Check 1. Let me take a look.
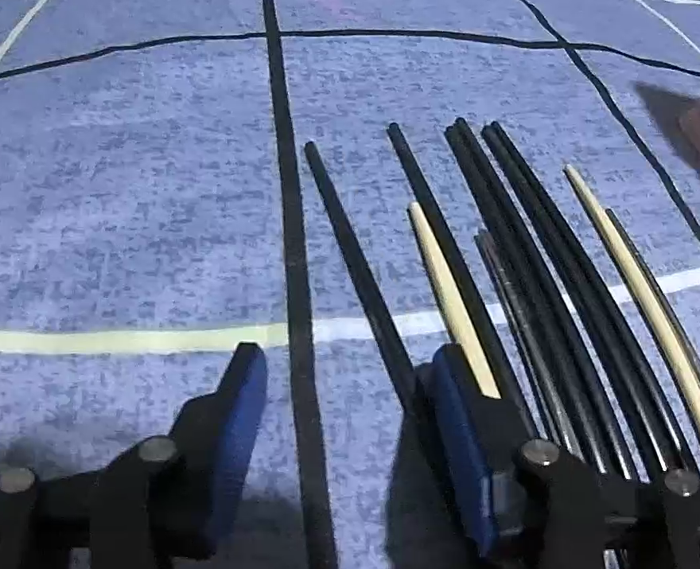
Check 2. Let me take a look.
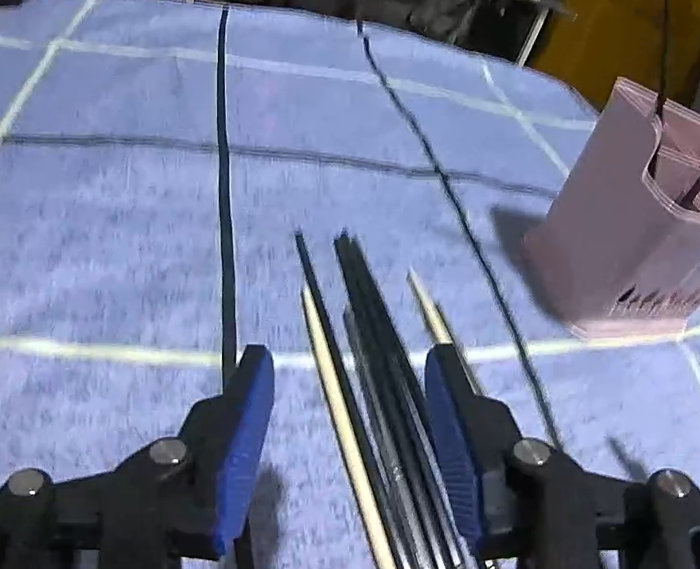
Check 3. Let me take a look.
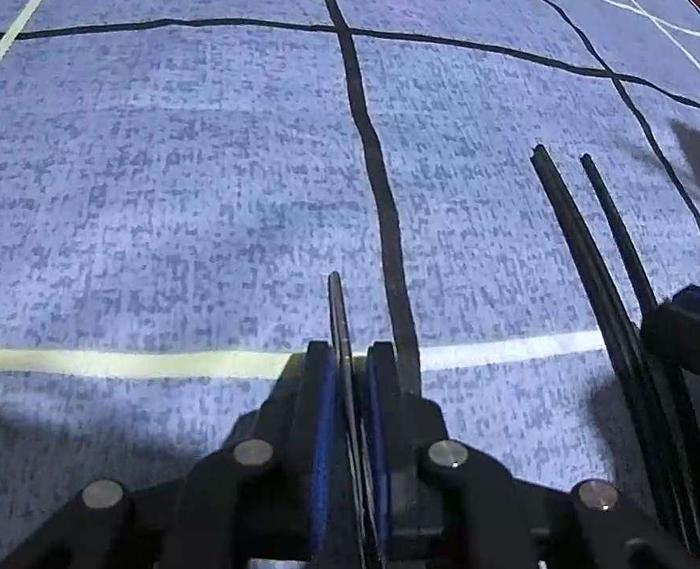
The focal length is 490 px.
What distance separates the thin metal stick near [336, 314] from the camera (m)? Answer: 0.137 metres
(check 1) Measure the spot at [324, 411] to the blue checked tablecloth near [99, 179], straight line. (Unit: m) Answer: 0.113 metres
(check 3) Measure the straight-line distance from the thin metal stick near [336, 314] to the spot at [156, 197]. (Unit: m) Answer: 0.066 metres
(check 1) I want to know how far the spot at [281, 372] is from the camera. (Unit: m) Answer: 0.127 metres
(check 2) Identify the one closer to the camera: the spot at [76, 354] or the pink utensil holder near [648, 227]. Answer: the spot at [76, 354]
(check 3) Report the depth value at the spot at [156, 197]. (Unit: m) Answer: 0.143 metres
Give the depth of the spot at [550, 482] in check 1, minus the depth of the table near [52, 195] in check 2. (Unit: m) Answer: -0.172 metres
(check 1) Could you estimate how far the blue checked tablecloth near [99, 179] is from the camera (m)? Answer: 0.157 metres
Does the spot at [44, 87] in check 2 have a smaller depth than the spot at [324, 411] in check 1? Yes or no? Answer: no
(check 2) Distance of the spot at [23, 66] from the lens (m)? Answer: 0.312 metres
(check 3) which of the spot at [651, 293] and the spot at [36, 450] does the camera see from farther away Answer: the spot at [651, 293]
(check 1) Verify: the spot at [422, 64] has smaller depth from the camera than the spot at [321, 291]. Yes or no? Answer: no
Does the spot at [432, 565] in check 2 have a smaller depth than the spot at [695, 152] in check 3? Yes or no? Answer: yes
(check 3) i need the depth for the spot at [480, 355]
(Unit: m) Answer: 0.139 metres
